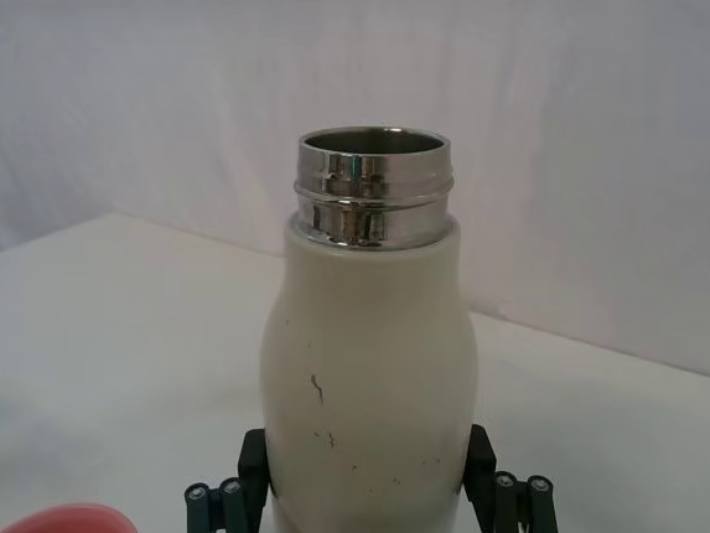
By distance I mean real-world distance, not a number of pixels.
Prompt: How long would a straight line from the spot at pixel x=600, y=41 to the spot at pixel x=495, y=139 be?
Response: 97 millimeters

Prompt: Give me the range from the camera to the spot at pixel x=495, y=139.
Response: 405 millimeters

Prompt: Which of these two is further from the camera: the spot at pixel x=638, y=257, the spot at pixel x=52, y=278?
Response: The spot at pixel x=52, y=278

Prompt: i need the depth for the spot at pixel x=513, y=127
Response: 394 millimeters

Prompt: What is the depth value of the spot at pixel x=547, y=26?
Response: 357 millimeters

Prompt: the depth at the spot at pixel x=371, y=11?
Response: 416 millimeters

